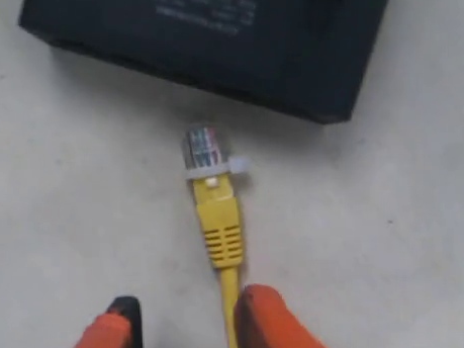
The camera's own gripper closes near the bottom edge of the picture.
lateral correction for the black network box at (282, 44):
right
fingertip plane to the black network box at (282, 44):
15 mm
